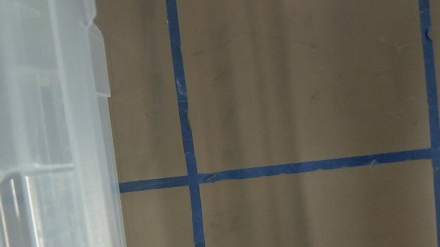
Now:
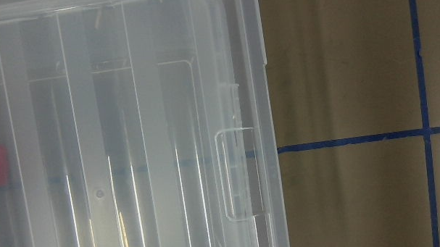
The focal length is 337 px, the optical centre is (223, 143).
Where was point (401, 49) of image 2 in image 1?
[402, 27]
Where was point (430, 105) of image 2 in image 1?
out of view
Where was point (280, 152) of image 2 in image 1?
[214, 180]
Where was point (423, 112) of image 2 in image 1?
[433, 124]
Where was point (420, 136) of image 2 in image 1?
[427, 160]
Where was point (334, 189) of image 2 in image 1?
[296, 236]
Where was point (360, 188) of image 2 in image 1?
[336, 236]
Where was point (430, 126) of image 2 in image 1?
out of view
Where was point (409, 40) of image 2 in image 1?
[414, 13]
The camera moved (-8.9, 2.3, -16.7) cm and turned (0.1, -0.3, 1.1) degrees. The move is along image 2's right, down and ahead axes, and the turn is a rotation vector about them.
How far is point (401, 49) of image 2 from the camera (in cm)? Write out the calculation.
In image 1: (402, 27)
Lens distortion: small
Corrected for the turn = (402, 27) rotated by (-0.1, 0.3, -1.1) degrees = (402, 24)
Parallax in y = 24 - 49 = -25 px
Pixels from centre = 24 - 143 = -119 px
Depth = (focal length × move down - pixels from centre × move ahead) / parallax = (337 × 2.3 - (-119) × (-16.7)) / (-25) = (775.1 - 1987.3) / (-25) = -1212.2 / (-25) = 48.5 cm
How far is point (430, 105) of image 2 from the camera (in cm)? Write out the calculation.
In image 1: out of view, so can't triangulate
Depth by eye ≈ 49.0 cm
